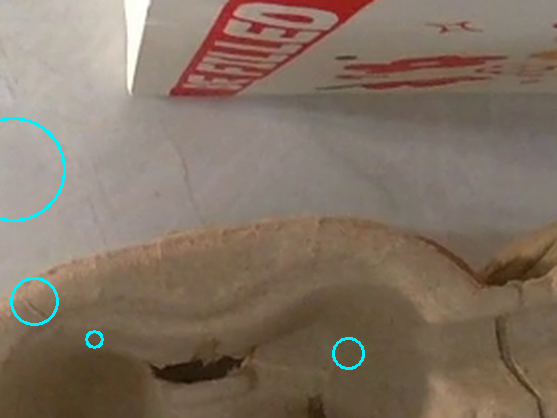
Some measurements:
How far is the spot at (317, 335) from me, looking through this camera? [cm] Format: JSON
{"answer_cm": 16.9}
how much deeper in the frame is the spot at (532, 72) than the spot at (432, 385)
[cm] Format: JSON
{"answer_cm": 6.5}
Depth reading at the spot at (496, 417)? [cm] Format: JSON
{"answer_cm": 13.9}
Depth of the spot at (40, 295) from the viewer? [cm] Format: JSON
{"answer_cm": 12.1}
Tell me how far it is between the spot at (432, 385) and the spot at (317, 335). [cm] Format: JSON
{"answer_cm": 3.3}
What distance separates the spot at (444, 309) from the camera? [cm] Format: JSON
{"answer_cm": 13.8}
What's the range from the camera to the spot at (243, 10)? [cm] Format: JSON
{"answer_cm": 13.4}
